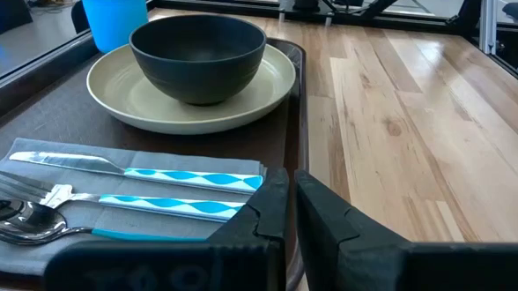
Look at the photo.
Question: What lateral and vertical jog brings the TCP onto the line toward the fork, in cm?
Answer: In the plane at right angles to the fingers, the tool must move to align with the fork by 19.1 centimetres to the left and 6.5 centimetres down.

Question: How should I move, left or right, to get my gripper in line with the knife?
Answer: In this image, the knife sits on the gripper's left.

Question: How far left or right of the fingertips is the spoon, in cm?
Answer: The side offset from the fingertips to the spoon works out to 18.1 centimetres to the left.

